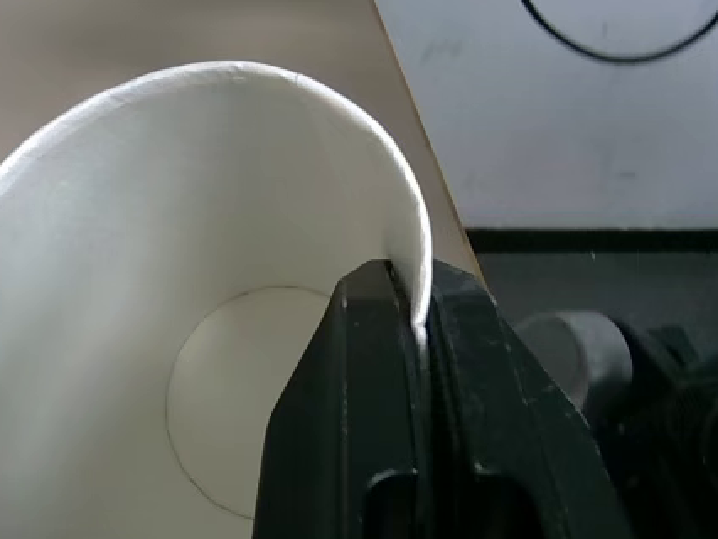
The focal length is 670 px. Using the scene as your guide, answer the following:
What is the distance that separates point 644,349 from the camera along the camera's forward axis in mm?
452

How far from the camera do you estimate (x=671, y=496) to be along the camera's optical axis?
0.410 m

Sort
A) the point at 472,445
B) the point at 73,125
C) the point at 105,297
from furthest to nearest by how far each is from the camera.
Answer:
the point at 105,297
the point at 73,125
the point at 472,445

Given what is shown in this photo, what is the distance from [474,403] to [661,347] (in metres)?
0.446

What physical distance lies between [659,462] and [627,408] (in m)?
0.039

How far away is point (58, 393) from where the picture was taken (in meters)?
0.113

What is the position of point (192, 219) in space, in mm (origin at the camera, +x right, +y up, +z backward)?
(-31, 9, -124)

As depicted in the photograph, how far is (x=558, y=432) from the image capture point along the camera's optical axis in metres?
0.063

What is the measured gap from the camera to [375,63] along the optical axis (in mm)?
446

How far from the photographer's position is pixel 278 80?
86mm

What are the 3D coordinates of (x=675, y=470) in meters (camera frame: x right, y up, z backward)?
(0.186, -0.118, -0.406)

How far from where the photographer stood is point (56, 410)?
0.367ft

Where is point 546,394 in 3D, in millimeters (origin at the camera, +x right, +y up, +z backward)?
(18, -12, -66)

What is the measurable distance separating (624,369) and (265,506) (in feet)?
1.400

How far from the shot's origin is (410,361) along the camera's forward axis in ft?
0.223

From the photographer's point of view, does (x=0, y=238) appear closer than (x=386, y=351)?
No

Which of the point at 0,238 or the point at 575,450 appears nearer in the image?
the point at 575,450

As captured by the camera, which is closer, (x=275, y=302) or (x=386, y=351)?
(x=386, y=351)

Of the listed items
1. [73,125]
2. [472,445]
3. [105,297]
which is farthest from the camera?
[105,297]

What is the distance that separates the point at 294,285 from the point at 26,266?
0.059m

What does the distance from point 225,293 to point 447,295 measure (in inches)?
3.14

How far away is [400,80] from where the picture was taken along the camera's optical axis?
44.3cm

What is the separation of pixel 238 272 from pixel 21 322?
4.9 centimetres
